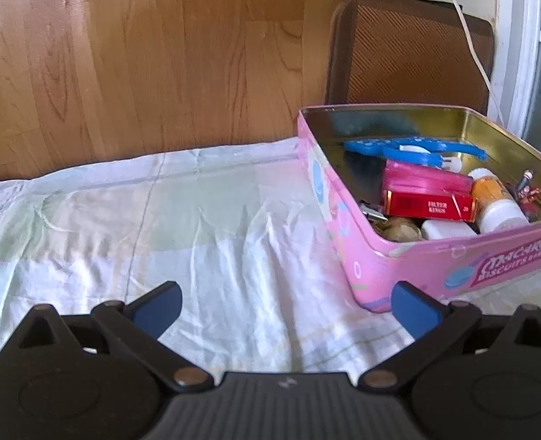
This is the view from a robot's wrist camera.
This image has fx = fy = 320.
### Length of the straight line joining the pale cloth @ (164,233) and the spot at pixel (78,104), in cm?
approximately 28.7 cm

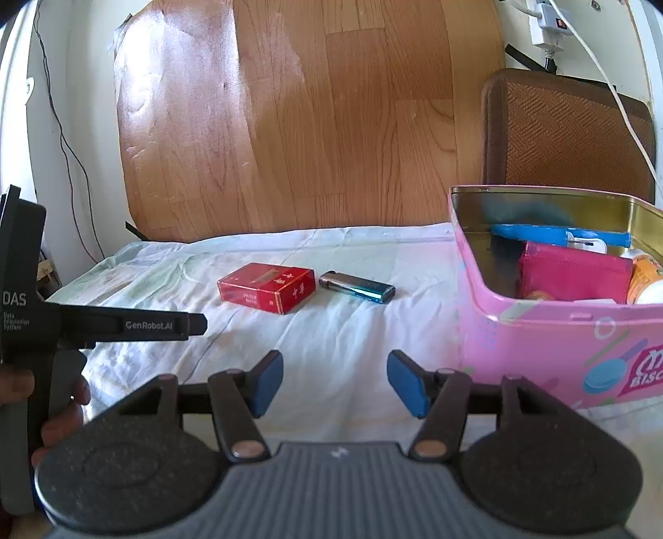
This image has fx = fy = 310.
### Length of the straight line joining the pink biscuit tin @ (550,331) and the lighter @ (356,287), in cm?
approximately 18.7 cm

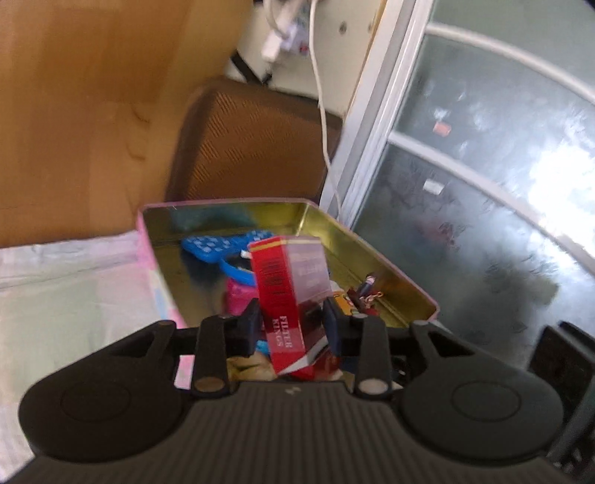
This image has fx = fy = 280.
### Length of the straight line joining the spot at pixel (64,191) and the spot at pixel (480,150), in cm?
approximately 67.9 cm

